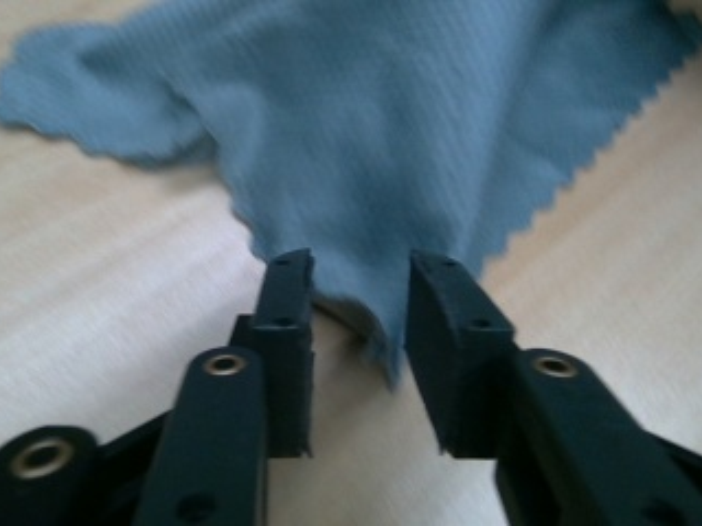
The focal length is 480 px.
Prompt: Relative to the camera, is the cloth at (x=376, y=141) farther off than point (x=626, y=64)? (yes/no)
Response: no

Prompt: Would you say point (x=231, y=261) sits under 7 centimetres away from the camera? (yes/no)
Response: no

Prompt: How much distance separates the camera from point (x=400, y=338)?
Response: 11.6 centimetres

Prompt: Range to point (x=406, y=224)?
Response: 12.2 centimetres

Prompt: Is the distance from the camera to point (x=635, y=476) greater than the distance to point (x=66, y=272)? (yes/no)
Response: no

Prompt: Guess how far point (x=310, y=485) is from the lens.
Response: 11.2 centimetres

